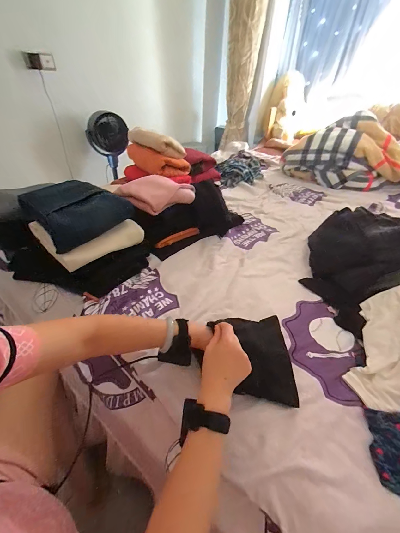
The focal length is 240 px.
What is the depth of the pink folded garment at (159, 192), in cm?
84.3
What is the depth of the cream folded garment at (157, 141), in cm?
104.1
